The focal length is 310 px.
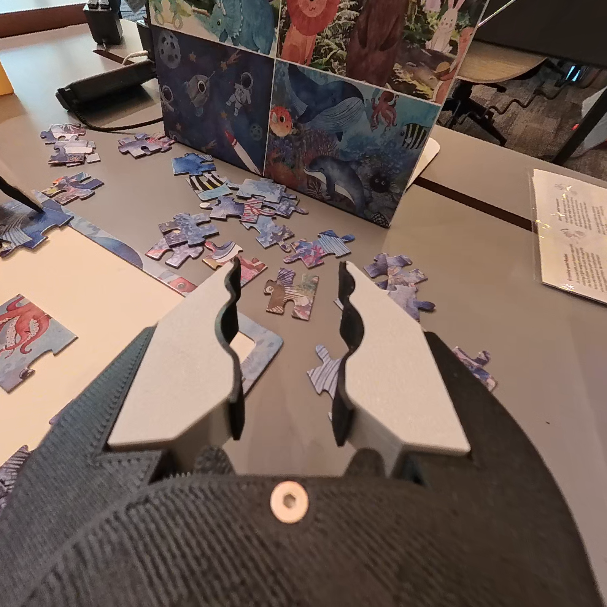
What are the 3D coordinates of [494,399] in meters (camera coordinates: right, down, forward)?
(0.044, 0.022, 0.074)

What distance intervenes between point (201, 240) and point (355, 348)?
0.213m

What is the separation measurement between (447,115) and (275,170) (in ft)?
7.206

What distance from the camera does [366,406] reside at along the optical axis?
71mm

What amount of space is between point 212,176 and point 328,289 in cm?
19.5

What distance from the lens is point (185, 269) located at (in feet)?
0.834

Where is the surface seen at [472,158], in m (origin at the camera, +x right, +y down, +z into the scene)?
(0.225, -0.197, 0.413)

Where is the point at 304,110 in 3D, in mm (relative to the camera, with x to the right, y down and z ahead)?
(-1, -182, 280)

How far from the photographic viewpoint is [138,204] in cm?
29.5

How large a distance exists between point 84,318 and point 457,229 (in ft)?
1.135

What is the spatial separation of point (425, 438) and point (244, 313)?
0.186 metres

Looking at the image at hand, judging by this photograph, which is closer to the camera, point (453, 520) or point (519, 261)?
point (453, 520)

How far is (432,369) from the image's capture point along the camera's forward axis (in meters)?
0.081

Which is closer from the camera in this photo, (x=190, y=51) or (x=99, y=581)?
(x=99, y=581)

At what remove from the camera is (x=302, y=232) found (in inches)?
11.60

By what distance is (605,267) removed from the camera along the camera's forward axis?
0.304m

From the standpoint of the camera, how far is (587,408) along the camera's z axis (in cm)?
22.0

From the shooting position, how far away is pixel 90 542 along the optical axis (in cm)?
4.6

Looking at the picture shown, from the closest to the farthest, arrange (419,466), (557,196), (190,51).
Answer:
(419,466)
(190,51)
(557,196)

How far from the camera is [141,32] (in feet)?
1.624

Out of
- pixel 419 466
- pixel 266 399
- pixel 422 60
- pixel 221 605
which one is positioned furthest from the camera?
pixel 422 60

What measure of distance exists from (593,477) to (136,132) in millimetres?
534

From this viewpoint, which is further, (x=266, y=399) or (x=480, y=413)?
(x=266, y=399)
